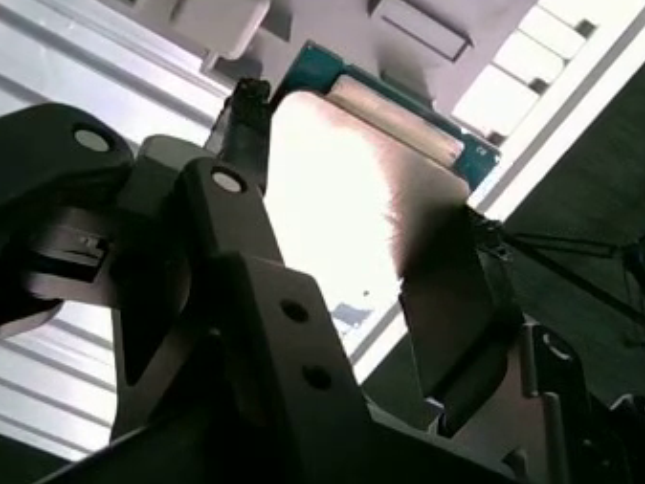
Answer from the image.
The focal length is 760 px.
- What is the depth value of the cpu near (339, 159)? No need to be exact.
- 14cm
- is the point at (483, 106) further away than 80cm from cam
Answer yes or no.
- no
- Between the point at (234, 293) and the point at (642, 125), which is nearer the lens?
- the point at (234, 293)
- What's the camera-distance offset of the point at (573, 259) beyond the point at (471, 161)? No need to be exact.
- 130cm
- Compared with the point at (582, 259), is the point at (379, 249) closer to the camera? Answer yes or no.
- yes
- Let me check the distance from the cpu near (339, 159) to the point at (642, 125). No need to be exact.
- 135cm
